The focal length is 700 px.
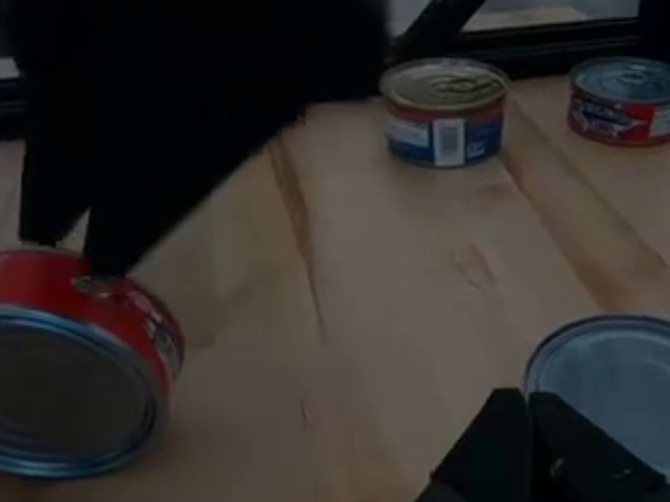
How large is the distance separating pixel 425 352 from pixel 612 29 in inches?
17.07

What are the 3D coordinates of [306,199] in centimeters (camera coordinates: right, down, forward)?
(-1.5, -3.1, 44.6)

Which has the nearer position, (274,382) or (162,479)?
(162,479)

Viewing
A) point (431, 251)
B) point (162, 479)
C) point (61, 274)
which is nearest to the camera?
point (61, 274)

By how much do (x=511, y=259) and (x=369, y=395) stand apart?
0.12 metres

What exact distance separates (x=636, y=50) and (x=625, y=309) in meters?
0.35

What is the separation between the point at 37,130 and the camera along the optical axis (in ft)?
0.93

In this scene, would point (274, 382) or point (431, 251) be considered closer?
point (274, 382)

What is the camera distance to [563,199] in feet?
1.37

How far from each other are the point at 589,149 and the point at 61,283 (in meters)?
0.35

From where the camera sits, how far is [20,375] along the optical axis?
0.26 m

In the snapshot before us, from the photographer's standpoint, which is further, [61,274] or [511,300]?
[511,300]

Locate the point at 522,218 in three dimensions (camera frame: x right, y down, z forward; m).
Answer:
(0.111, -0.020, 0.404)

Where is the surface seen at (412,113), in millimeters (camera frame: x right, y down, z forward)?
(51, -87, 451)

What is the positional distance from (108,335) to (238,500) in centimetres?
7.6

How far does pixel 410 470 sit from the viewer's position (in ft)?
0.86

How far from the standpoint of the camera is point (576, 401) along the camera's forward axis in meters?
0.24

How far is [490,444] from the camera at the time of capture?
0.264 feet

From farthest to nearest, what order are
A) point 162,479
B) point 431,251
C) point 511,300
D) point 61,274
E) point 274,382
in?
point 431,251 > point 511,300 > point 274,382 > point 162,479 > point 61,274

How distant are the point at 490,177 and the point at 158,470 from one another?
27.1 cm

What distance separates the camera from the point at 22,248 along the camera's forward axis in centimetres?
26.7

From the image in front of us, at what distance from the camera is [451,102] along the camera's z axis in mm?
448

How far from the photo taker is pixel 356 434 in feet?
0.93
